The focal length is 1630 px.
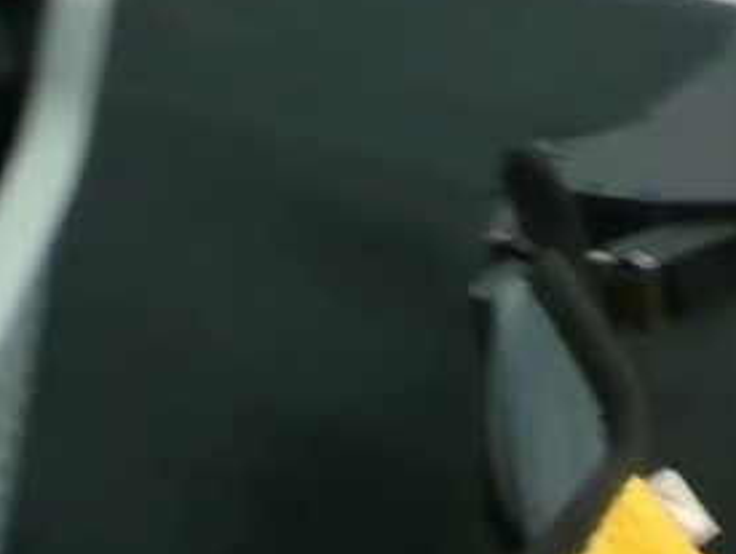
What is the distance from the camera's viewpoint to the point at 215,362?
521 mm

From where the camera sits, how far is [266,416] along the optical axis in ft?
1.663

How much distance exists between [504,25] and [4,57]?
48.8 cm

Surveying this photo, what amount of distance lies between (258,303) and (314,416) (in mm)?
56

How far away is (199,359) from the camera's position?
521mm

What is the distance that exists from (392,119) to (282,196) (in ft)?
0.282

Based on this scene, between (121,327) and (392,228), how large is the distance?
0.129 m

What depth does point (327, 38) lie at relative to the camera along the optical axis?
720mm

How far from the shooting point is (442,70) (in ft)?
2.369

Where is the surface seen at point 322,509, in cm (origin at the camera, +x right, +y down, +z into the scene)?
(-1.3, 6.9, 47.9)

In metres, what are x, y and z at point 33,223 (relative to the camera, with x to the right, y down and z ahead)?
(-0.059, -0.010, 0.285)

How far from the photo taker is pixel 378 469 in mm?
500

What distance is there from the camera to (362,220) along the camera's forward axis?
1.998 feet

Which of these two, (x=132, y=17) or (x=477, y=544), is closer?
(x=477, y=544)

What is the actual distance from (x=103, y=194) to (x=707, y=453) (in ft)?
0.755

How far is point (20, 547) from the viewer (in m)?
0.438

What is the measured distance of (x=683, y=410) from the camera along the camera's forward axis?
23.06 inches

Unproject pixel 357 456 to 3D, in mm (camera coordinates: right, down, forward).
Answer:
(-3, 55, 503)

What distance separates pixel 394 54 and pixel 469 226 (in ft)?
0.427
